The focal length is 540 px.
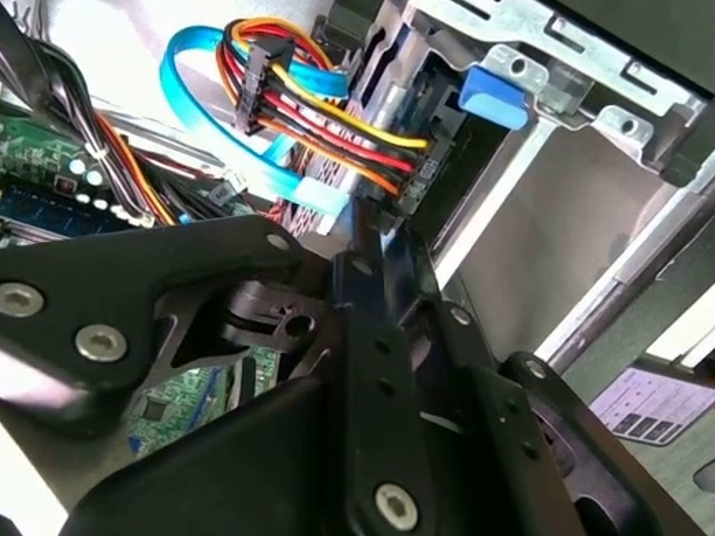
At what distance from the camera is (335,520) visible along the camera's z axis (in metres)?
0.062

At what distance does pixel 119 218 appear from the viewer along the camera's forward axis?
297 millimetres

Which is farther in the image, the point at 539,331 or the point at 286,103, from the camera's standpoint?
the point at 539,331

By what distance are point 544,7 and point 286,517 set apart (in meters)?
0.110

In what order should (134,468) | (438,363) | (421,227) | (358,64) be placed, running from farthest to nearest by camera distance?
(358,64) → (421,227) → (438,363) → (134,468)

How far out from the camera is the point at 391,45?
0.177 m

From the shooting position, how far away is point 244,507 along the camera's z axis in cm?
6.3

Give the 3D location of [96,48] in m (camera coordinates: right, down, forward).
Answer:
(-0.131, -0.110, 0.267)

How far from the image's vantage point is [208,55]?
0.273 m

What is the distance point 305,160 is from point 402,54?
0.253 feet

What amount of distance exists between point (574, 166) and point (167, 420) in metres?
0.330

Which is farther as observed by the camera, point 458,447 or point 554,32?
point 554,32

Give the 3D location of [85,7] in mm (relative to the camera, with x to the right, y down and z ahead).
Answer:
(-131, -126, 256)

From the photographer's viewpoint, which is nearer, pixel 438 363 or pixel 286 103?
pixel 438 363

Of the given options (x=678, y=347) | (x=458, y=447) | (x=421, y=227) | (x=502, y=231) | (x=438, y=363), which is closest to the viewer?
(x=458, y=447)

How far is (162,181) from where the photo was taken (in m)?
0.239

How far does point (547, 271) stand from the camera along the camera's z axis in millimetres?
221

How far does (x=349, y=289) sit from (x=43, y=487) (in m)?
0.061

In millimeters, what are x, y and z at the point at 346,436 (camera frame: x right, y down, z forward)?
(-1, 22, 70)

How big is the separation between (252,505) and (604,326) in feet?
0.442

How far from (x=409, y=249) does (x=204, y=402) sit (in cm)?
29.6

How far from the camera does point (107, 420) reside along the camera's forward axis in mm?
67

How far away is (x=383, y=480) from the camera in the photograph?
0.066m
